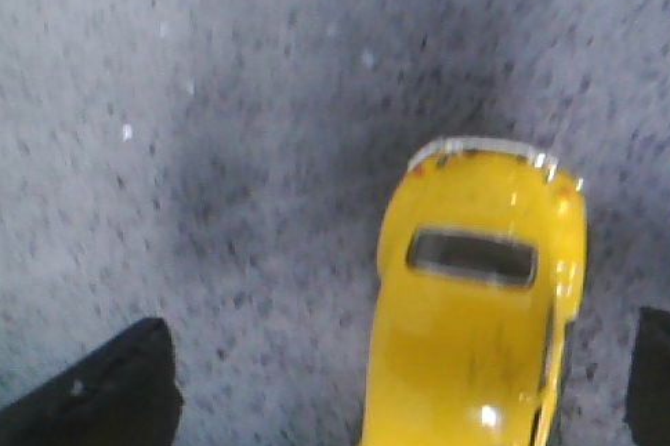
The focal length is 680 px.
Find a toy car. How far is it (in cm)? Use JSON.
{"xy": [484, 229], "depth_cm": 12.4}
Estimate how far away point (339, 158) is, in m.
0.170
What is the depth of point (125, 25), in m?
0.182
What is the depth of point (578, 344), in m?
0.158
